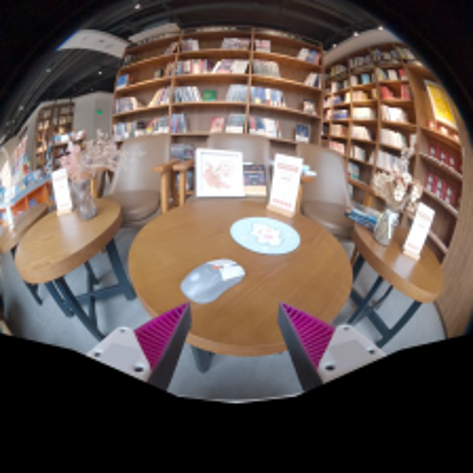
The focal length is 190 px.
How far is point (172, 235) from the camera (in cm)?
48.3
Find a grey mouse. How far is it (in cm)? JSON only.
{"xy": [205, 284], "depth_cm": 30.1}
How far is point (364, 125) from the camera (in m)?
2.124
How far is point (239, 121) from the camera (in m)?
1.765
